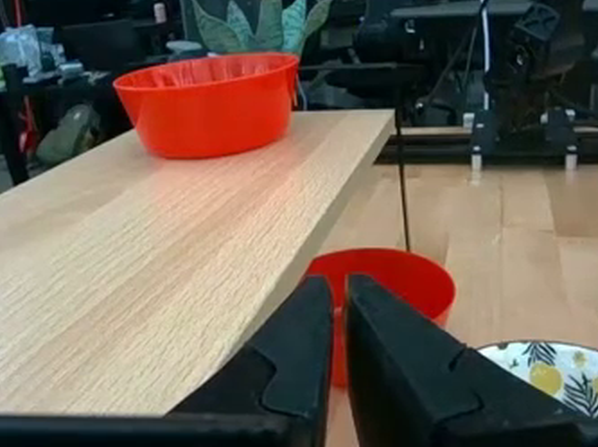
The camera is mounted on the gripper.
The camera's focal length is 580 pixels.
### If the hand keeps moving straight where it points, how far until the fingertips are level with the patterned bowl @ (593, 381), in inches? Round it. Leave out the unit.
6

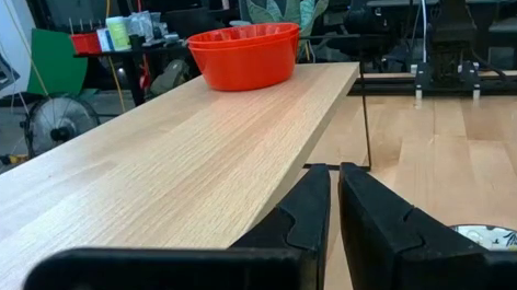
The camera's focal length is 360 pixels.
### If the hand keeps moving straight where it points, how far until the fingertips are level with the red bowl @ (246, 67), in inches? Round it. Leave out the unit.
10

